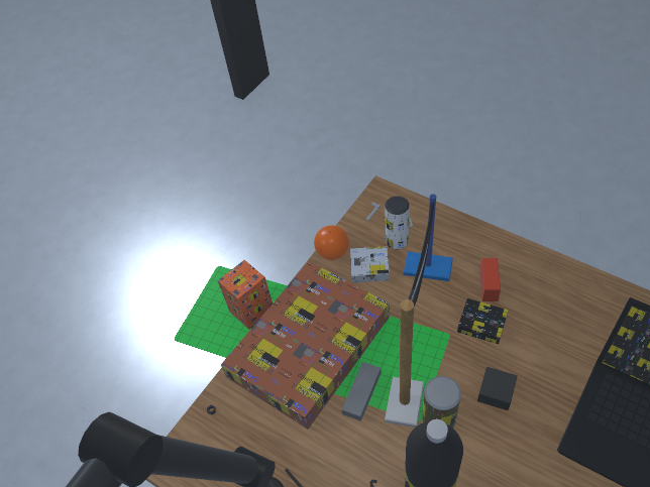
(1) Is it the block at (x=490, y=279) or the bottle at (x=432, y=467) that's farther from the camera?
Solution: The block.
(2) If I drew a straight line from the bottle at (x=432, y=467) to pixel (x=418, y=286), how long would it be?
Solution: Approx. 0.4 metres.
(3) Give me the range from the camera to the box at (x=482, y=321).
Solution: Approx. 1.3 metres.
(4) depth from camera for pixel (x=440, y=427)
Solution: Approx. 0.9 metres.
